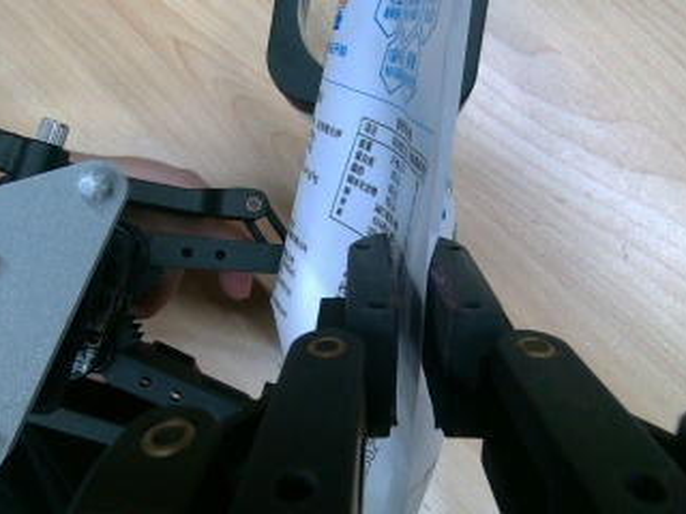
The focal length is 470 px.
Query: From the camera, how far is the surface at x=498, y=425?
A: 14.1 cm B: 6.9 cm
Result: B: 6.9 cm
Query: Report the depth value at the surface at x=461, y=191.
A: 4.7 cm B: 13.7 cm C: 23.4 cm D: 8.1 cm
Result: C: 23.4 cm
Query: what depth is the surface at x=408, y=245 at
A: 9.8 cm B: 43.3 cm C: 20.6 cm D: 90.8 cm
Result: A: 9.8 cm
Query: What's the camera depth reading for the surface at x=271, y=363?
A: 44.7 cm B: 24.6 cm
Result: B: 24.6 cm
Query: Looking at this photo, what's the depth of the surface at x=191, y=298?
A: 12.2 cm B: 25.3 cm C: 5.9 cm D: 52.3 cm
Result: B: 25.3 cm
